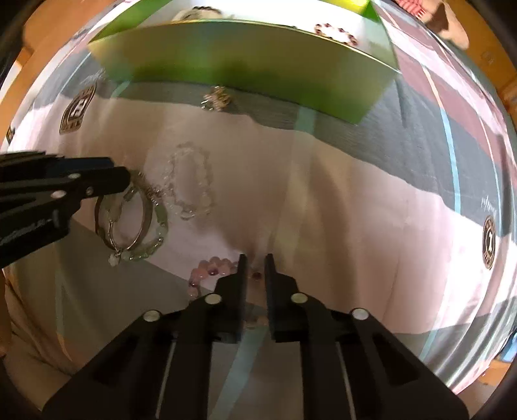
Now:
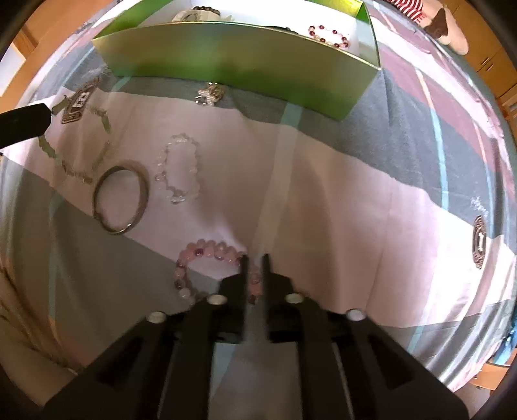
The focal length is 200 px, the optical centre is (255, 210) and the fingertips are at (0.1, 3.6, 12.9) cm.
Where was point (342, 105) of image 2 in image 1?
[357, 108]
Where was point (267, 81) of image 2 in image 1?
[278, 84]
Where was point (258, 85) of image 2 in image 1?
[268, 88]
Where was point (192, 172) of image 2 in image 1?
[201, 184]
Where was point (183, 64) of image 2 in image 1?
[186, 67]
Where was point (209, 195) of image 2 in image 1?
[221, 208]
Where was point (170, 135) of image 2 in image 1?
[176, 145]
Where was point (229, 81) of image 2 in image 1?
[237, 84]
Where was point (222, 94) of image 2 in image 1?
[230, 98]
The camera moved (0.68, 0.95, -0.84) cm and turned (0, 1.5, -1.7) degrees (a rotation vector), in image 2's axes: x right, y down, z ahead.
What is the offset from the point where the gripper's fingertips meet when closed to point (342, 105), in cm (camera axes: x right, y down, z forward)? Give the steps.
Match in image 1: (357, 108)
Lens distortion: too large to triangulate
Depth by eye ≈ 13.6 cm
Right of the camera ≈ 7.2 cm
Down from the camera ≈ -8.6 cm
Offset = (right, down, depth) − fingertips = (7.2, -8.6, 13.6) − (0.1, 3.6, 12.9) = (7.1, -12.2, 0.7) cm
Between the fingers? no
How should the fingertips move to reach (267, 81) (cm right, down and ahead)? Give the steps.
Match in image 1: (278, 84)
Lens distortion: too large to triangulate
Depth by eye ≈ 14.0 cm
Right of the camera ≈ 1.0 cm
Down from the camera ≈ -10.6 cm
Offset = (right, down, depth) − fingertips = (1.0, -10.6, 14.0) − (0.1, 3.6, 12.9) = (0.9, -14.2, 1.1) cm
Between the fingers? no
